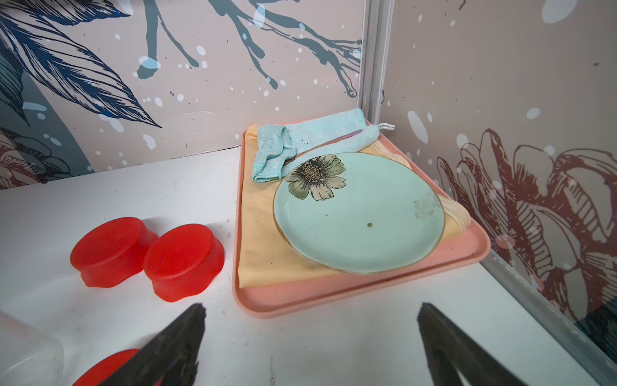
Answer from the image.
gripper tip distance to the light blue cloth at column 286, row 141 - 0.330 meters
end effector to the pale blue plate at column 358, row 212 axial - 0.164 meters
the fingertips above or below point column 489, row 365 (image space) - above
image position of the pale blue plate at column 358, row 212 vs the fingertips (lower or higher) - higher
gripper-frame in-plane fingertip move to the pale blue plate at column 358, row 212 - right: 0.058 meters; down: 0.052 meters
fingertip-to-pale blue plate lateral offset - right: 0.058 meters
